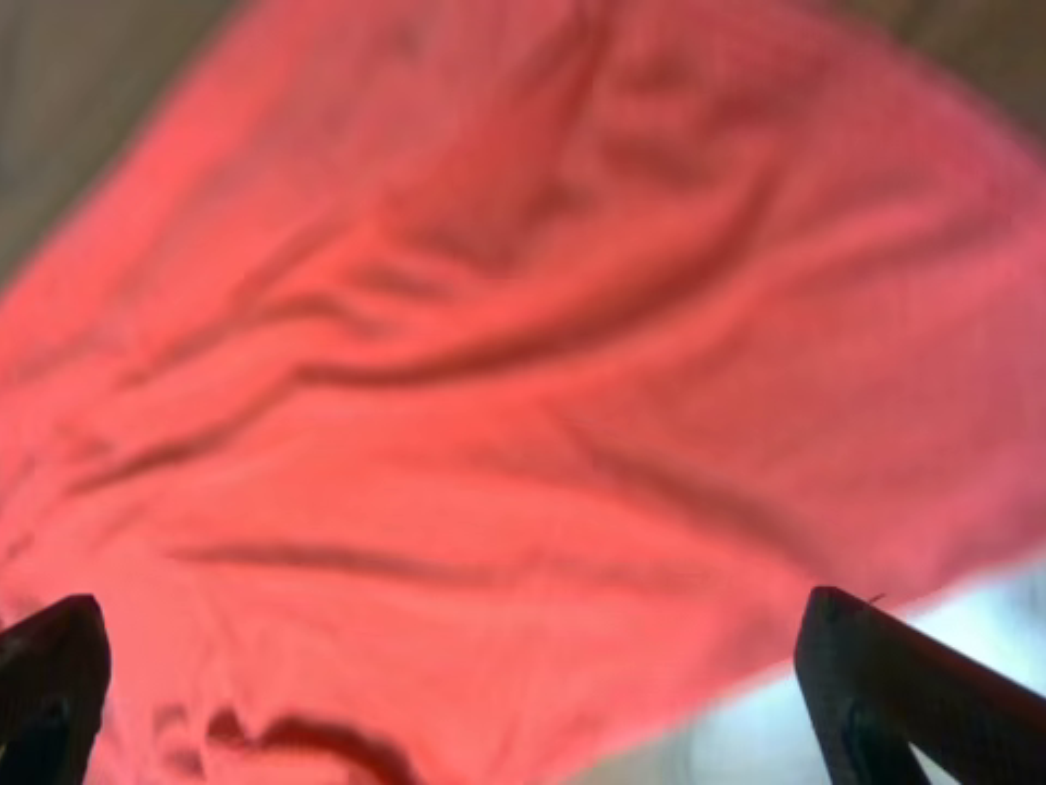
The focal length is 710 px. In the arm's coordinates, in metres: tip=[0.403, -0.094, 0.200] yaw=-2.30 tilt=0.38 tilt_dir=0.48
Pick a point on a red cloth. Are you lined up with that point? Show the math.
Red cloth: pixel (572, 323)
Where the gripper would land: (633, 333)
Error right in the image ≈ -0.025 m
Error up in the image ≈ 0.002 m
Image right, in the arm's axes = (cos(yaw), sin(yaw)) = (cos(-2.30), sin(-2.30)) = (-0.666, -0.746)
Image up, in the arm's axes = (-sin(yaw), cos(yaw)) = (0.746, -0.666)
Move = error right × image right + error up × image up = -0.025 × (-0.666, -0.746) + 0.002 × (0.746, -0.666) = (0.018, 0.017) m
New position = tip + move = (0.403, -0.094) + (0.018, 0.017) = (0.421, -0.077) m
Length of the move = √(0.018² + 0.017²) = 0.025 m
Lined up (within 0.02 m)? 0.025 ≥ 0.02, so no
